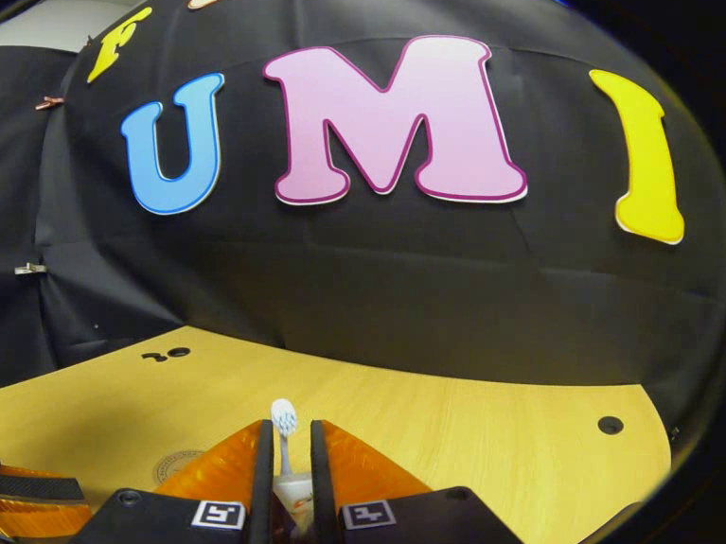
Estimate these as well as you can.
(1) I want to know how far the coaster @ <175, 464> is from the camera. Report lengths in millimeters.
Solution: Depth: 235 mm.
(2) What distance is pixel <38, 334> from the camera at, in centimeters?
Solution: Roughly 52.5 cm from the viewpoint.
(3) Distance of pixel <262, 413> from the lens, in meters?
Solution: The depth is 0.370 m.
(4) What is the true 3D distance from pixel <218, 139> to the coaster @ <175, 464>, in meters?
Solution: Best guess: 0.564 m.
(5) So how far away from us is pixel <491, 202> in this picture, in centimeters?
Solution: 36.1 cm.
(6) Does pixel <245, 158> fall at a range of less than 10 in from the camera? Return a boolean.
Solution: false
